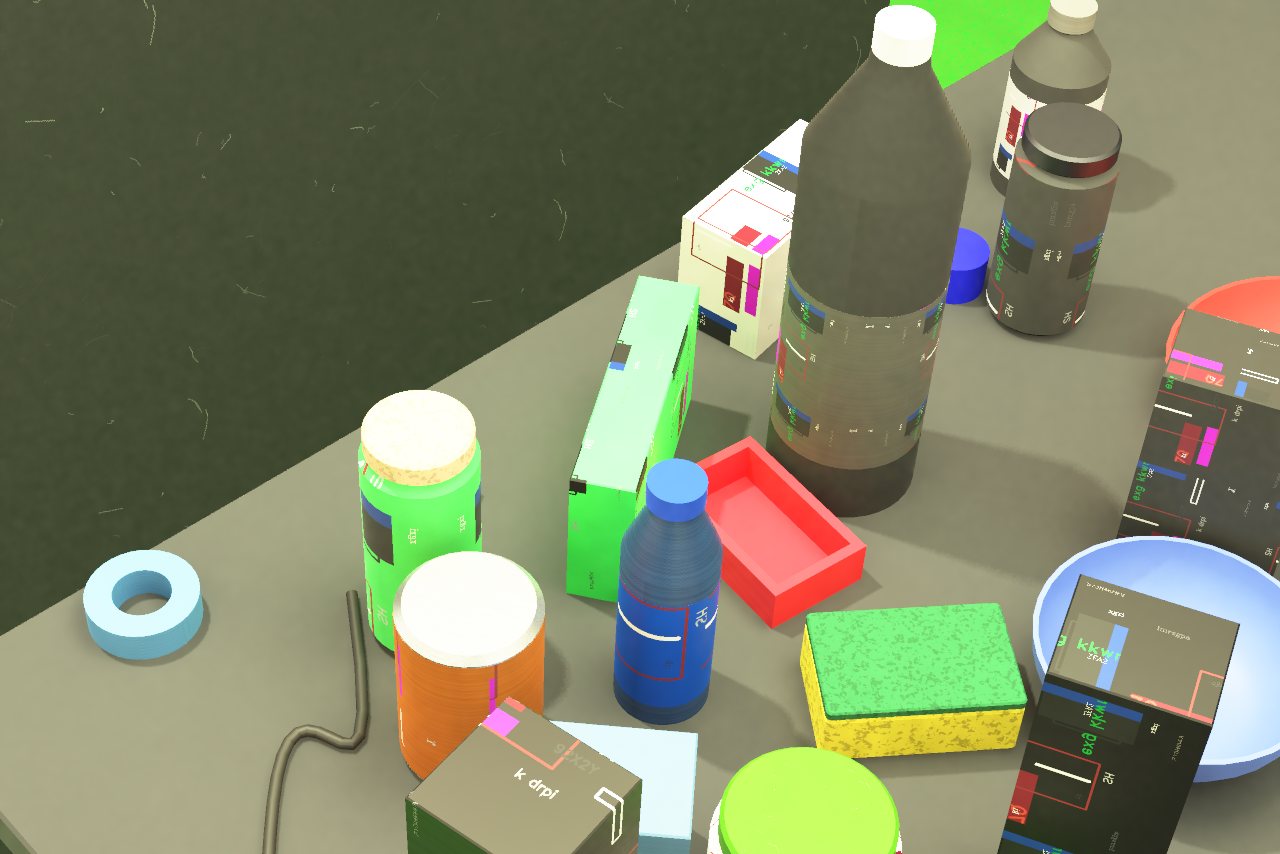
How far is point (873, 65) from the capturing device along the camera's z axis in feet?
3.648

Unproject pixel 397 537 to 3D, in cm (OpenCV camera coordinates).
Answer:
(-12.2, 5.6, 113.1)

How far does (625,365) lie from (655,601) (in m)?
0.177

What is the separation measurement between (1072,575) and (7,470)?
78.2 cm

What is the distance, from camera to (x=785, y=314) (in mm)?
1226

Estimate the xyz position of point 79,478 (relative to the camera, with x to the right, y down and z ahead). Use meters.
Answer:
(-0.412, 0.038, 1.647)

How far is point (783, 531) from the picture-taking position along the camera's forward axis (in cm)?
127.6

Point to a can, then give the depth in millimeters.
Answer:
[463, 650], 1068 millimeters

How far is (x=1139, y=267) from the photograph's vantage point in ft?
4.788

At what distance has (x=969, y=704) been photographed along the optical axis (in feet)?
3.761

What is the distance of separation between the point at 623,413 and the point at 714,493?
108 mm

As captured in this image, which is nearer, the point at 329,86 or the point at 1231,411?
the point at 1231,411

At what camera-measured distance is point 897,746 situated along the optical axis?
116.4 centimetres

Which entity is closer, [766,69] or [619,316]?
[619,316]

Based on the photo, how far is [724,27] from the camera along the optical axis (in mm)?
1903

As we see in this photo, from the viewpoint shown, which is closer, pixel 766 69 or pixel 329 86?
pixel 329 86

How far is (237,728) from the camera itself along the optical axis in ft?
3.824

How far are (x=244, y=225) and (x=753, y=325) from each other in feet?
1.466
